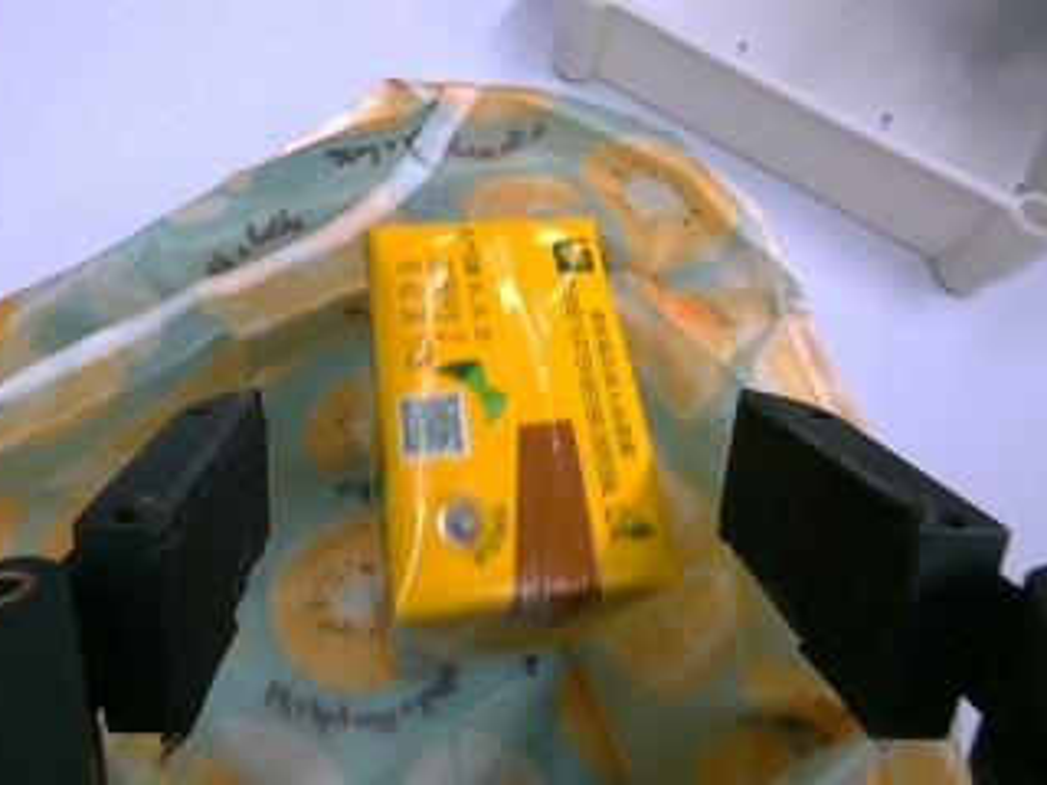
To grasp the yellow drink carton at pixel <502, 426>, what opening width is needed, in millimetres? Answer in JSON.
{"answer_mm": 39}
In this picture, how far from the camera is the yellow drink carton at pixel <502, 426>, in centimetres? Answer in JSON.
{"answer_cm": 10.3}
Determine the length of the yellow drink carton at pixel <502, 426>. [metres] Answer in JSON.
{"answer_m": 0.061}
